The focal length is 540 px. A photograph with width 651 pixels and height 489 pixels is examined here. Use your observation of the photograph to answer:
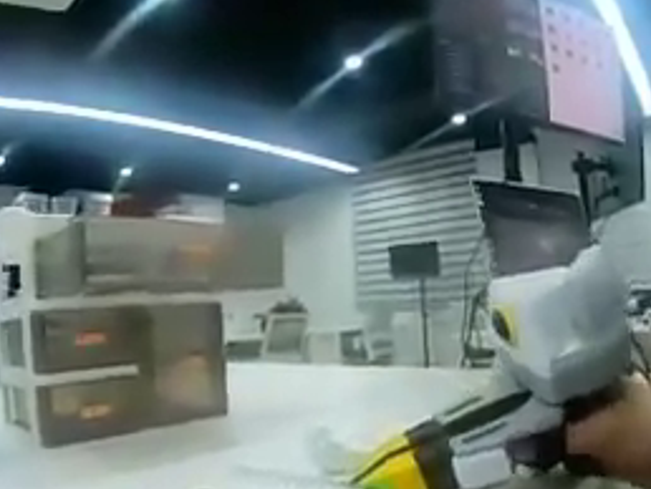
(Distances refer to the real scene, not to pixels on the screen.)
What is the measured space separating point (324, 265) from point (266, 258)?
553.2 cm

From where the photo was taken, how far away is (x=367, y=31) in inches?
137.95

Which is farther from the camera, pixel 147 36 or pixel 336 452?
pixel 147 36

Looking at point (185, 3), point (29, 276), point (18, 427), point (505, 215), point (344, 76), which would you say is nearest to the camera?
point (29, 276)

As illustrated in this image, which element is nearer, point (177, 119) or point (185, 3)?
point (185, 3)

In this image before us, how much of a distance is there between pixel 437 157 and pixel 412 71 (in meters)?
1.481

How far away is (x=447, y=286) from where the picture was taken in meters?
5.165

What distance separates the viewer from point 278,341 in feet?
13.605

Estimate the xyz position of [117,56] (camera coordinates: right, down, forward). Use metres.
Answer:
(-1.414, -1.361, 3.367)

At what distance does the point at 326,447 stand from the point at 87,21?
10.926 feet

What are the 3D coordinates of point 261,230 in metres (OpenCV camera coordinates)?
(-0.062, -0.014, 0.513)

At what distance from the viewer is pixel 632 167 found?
5.466ft

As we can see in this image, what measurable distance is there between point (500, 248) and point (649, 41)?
3.378 m

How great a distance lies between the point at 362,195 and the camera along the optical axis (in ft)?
19.320

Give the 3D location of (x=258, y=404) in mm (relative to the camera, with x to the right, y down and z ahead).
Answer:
(-89, 211, 682)

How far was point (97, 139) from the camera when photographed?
182.86 inches

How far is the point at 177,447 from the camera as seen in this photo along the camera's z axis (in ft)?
1.455

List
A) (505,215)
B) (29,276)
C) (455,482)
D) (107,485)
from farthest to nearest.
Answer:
(505,215)
(29,276)
(107,485)
(455,482)

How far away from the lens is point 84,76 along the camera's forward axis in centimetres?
351.2

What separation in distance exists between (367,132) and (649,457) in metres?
5.119

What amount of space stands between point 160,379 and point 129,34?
324.2 cm

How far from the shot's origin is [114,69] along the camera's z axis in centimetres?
351.5
